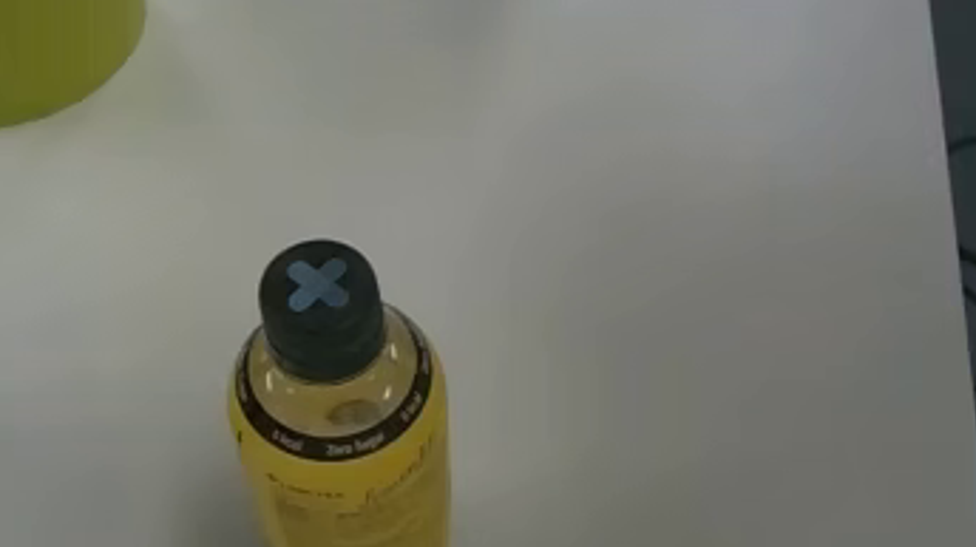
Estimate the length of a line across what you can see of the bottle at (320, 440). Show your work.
True size: about 6.0 cm
Opposite edges: (236, 440), (446, 440)
Size in pixels = 446 - 236 = 210 px
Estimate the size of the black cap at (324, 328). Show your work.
True size: about 3.6 cm
Opposite edges: (310, 241), (333, 381)
Size in pixels = sqrt((333 - 310)^2 + (381 - 241)^2) = 142 px
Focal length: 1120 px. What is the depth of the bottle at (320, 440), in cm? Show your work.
Distance = focal length * true size / size in pixels = 1120 * 6.0 / 210 = 32.0 cm
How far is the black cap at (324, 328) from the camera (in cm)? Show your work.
Distance = focal length * true size / size in pixels = 1120 * 3.6 / 142 = 28.4 cm
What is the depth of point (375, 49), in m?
0.603
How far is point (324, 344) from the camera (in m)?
0.274
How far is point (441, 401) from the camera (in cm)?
32.0
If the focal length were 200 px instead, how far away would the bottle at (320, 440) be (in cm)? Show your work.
Distance = focal length * true size / size in pixels = 200 * 6.0 / 210 = 5.7 cm
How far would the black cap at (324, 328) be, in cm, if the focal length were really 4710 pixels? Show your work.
Distance = focal length * true size / size in pixels = 4710 * 3.6 / 142 = 119.4 cm
